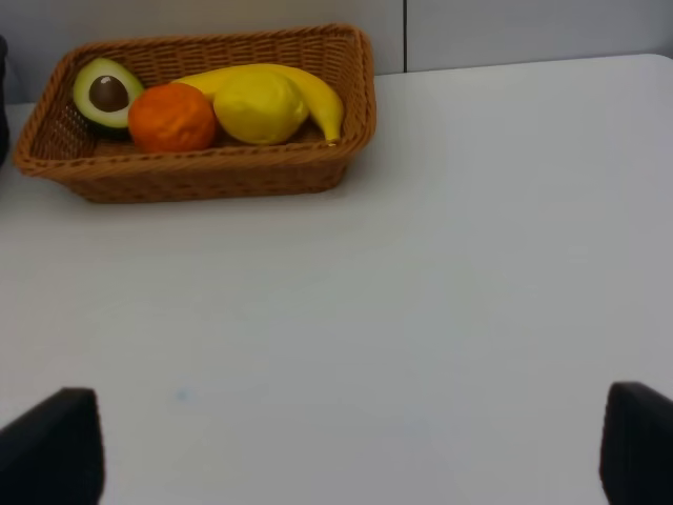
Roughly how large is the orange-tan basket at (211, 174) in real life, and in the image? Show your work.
Physical span ≈ 29.7 cm
Edge pixels: (22, 131), (375, 104)
Apparent span = √((375 − 22)² + (131 − 104)²) = 354 px
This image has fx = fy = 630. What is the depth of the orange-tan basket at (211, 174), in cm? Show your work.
Distance from the camera = focal length × physical span ÷ apparent span = 630 × 29.7 ÷ 354 = 52.9 cm
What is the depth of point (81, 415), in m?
0.11
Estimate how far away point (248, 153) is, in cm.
49.5
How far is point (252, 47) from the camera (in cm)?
62.3
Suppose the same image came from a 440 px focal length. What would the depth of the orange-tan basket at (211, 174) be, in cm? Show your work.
Distance from the camera = focal length × physical span ÷ apparent span = 440 × 29.7 ÷ 354 = 36.9 cm
